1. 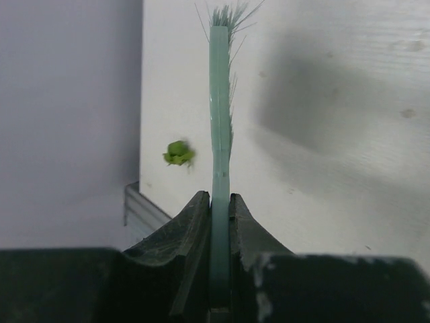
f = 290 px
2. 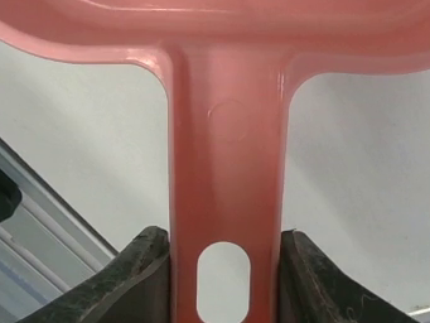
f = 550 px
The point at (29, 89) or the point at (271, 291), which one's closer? The point at (271, 291).
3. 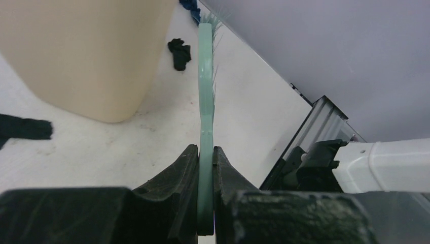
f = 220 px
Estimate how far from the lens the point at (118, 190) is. 34mm.
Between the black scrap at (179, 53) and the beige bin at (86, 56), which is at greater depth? The black scrap.
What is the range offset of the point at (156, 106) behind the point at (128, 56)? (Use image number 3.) 197mm.
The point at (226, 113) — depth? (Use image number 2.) 122mm.
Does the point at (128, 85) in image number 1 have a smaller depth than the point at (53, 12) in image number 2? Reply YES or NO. NO.
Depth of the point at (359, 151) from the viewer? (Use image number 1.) 235mm.
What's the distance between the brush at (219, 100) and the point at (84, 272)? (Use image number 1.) 111mm.
